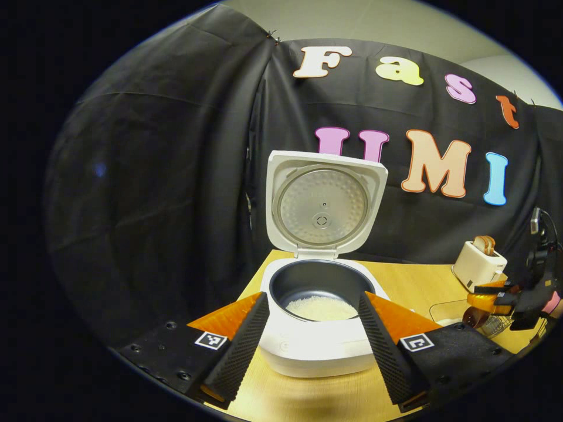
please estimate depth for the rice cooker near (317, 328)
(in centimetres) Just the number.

17.8

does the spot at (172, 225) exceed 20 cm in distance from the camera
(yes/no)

yes

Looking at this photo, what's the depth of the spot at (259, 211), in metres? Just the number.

0.801

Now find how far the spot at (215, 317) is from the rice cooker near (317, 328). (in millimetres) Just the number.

141

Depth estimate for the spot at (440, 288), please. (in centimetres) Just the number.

40.2

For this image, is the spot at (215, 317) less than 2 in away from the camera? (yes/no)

no

